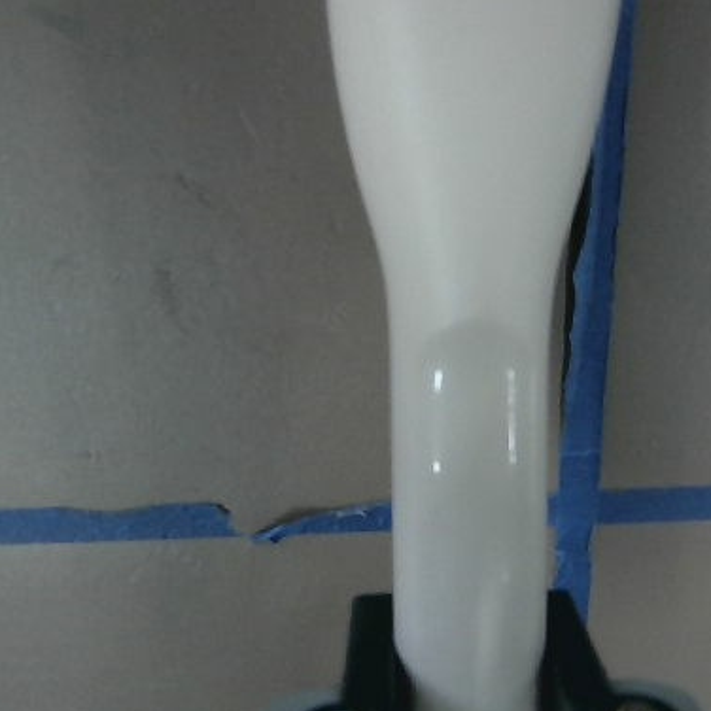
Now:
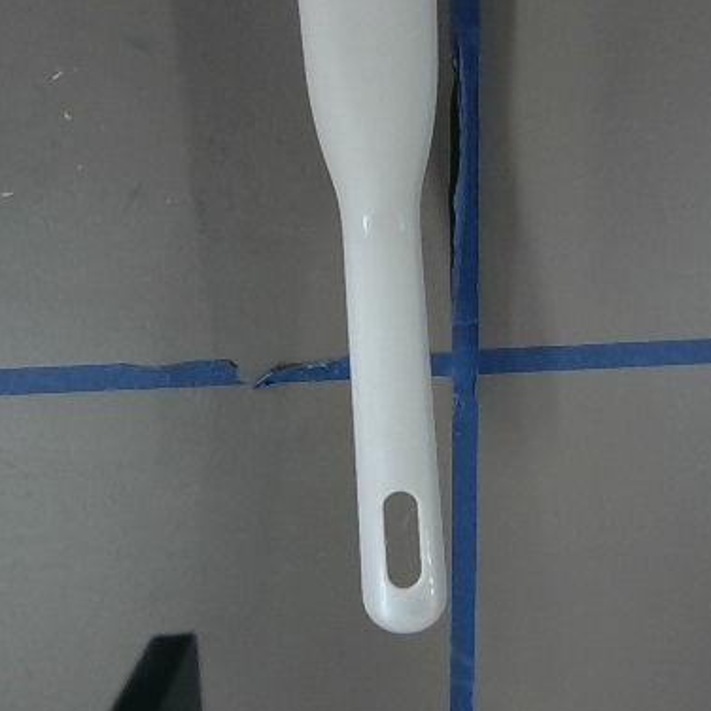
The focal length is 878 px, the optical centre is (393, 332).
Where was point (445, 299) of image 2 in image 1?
[552, 420]
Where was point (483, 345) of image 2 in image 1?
[605, 484]
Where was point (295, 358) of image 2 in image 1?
[320, 502]
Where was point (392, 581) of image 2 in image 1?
out of view
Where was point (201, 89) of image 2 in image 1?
[161, 94]
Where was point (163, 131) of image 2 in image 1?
[101, 162]
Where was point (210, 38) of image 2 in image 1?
[175, 7]
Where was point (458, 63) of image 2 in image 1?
hidden
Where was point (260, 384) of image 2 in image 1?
[264, 537]
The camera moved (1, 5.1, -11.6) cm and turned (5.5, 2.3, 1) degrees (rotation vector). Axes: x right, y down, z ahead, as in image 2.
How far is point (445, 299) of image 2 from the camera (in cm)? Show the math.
Match in image 1: (552, 420)
Lens distortion: small
Without the rotation = (552, 420) rotated by (-5.5, -2.3, -1) degrees = (520, 503)
Disparity in y = 503 - 299 = 204 px
Pixels from centre = 503 - 332 = 171 px
Depth = (focal length × move down - pixels from centre × move ahead) / disparity = (878 × 5.1 - 171 × (-11.6)) / 204 = (4477.8 - (-1983.6)) / 204 = 6461.4 / 204 = 31.7 cm
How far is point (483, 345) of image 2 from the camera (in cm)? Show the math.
Match in image 1: (605, 484)
Lens distortion: small
Without the rotation = (605, 484) rotated by (-5.5, -2.3, -1) degrees = (575, 567)
Disparity in y = 567 - 345 = 222 px
Pixels from centre = 567 - 332 = 235 px
Depth = (focal length × move down - pixels from centre × move ahead) / disparity = (878 × 5.1 - 235 × (-11.6)) / 222 = (4477.8 - (-2726)) / 222 = 7203.8 / 222 = 32.4 cm
